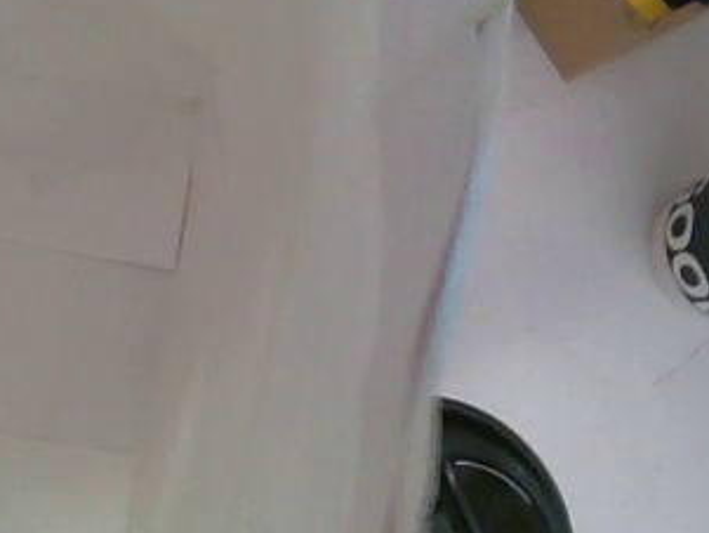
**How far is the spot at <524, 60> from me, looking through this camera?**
around 16.7 inches

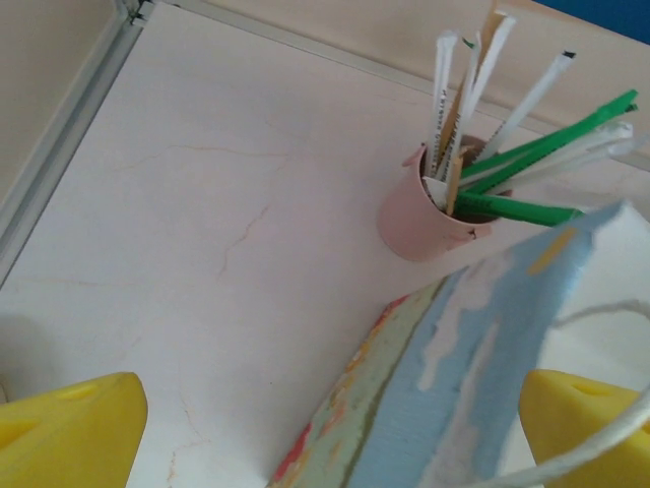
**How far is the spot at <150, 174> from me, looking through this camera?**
around 16.5 inches

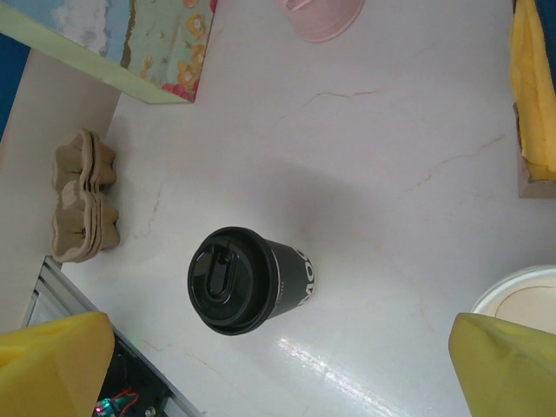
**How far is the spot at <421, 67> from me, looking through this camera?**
around 13.2 inches

